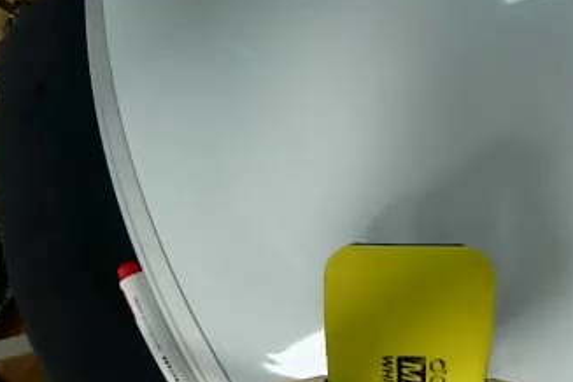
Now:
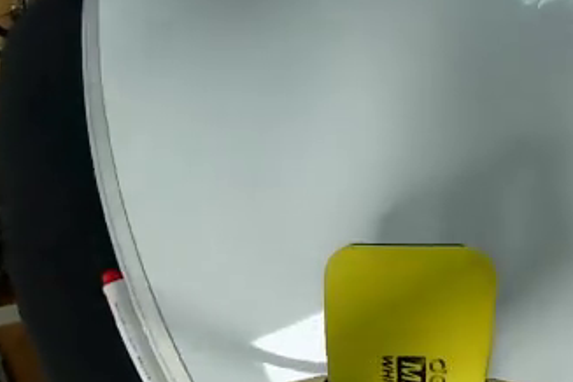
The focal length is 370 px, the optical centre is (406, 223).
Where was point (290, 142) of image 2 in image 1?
[319, 114]
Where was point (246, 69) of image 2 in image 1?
[267, 50]
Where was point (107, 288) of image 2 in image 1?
[125, 283]
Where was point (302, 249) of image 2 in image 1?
[339, 217]
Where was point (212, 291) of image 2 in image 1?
[245, 272]
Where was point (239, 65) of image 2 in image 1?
[259, 48]
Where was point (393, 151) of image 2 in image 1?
[422, 115]
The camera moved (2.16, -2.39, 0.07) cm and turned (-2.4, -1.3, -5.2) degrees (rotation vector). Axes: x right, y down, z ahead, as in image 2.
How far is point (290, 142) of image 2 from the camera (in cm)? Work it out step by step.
Match in image 1: (319, 114)
Lens distortion: too large to triangulate
Depth ≈ 16.2 cm
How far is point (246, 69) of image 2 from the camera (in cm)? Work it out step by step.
Match in image 1: (267, 50)
Lens distortion: too large to triangulate
Depth ≈ 16.2 cm
